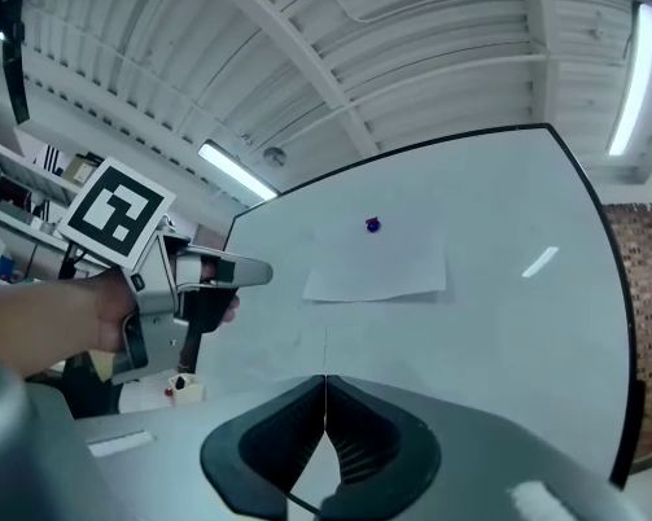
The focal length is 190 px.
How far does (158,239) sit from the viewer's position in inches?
4.70

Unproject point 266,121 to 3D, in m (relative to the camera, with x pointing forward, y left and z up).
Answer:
(1.520, 0.515, 1.237)

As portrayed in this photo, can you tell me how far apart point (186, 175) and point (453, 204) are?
2.804 m

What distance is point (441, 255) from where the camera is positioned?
0.322m

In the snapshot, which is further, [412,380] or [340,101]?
[340,101]

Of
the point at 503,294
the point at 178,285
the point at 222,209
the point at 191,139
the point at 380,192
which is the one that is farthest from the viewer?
the point at 222,209

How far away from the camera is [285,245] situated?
56.7 centimetres

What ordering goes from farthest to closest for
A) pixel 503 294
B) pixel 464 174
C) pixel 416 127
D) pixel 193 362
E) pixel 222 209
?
pixel 222 209 → pixel 416 127 → pixel 193 362 → pixel 464 174 → pixel 503 294

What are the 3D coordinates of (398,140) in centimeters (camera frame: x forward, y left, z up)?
(157.8, -64.2, 108.1)

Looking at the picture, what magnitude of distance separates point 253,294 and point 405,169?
0.538 meters

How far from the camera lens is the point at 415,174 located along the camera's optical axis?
0.422 m

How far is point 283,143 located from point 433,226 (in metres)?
1.552

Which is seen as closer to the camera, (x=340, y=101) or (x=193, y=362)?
(x=193, y=362)

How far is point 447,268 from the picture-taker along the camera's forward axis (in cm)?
30.7

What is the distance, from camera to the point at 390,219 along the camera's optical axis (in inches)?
16.12

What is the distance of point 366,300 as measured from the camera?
36.5 centimetres

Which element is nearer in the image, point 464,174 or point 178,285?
point 178,285

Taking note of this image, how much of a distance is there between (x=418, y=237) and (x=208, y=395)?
0.771m

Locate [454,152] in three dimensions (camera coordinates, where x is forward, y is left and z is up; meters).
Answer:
(0.386, -0.297, 0.259)

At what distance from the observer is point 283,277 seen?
51.8 centimetres

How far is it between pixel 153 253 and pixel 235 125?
2.026 m

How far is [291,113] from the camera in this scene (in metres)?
1.450

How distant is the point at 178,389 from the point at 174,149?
243.4cm
